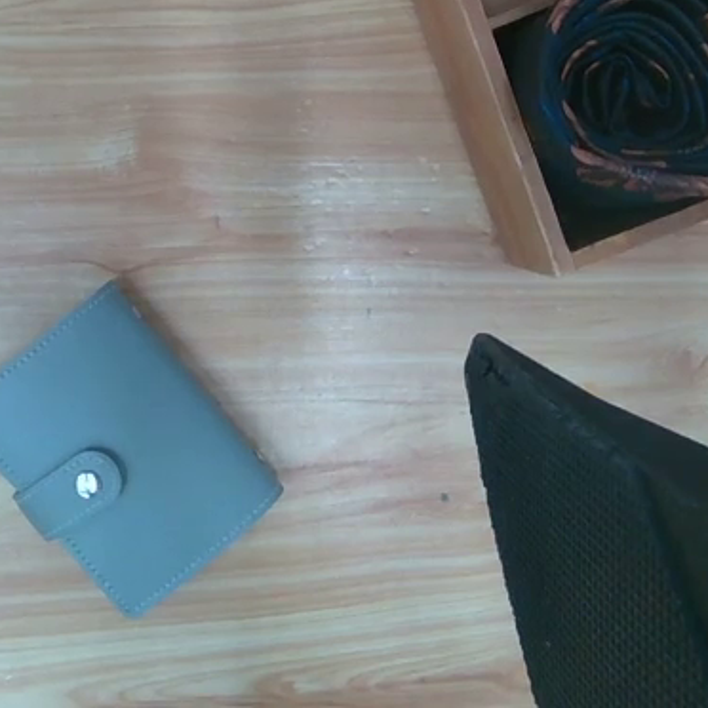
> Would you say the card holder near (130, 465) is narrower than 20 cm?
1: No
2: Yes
2
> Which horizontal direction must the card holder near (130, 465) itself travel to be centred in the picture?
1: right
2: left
1
